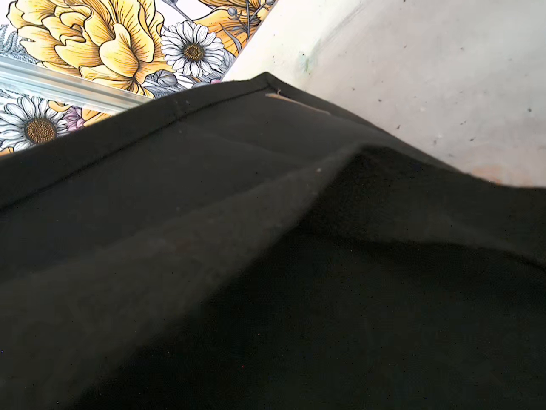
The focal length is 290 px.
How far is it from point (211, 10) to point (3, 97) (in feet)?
1.368

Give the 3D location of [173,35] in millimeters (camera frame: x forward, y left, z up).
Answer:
(500, 181, 284)

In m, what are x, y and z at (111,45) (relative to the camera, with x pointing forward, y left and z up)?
(0.499, 0.297, 0.271)

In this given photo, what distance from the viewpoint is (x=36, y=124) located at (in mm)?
513

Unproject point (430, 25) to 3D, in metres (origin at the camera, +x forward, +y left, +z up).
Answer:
(0.227, -0.119, 0.127)

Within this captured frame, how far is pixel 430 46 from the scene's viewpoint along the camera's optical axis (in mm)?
225

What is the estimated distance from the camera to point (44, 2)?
414 mm

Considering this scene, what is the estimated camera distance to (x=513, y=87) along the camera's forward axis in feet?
0.589

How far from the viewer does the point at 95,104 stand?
0.574 m

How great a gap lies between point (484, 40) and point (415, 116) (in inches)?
2.19

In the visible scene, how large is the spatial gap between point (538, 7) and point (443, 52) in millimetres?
50

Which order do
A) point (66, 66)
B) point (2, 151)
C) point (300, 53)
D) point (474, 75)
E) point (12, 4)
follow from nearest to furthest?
1. point (474, 75)
2. point (300, 53)
3. point (12, 4)
4. point (2, 151)
5. point (66, 66)

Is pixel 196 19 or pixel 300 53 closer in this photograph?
pixel 300 53

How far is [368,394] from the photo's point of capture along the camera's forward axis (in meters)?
0.088

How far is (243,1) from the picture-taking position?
454 millimetres

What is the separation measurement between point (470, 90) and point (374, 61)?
0.095 meters

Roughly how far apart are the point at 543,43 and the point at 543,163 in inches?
2.55

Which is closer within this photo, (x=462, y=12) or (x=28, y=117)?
(x=462, y=12)

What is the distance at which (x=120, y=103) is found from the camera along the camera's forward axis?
1.978ft

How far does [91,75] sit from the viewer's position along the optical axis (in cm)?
55.2

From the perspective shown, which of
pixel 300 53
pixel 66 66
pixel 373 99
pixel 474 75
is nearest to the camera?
pixel 474 75

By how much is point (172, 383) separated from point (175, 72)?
0.622m

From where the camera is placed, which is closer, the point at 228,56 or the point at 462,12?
the point at 462,12
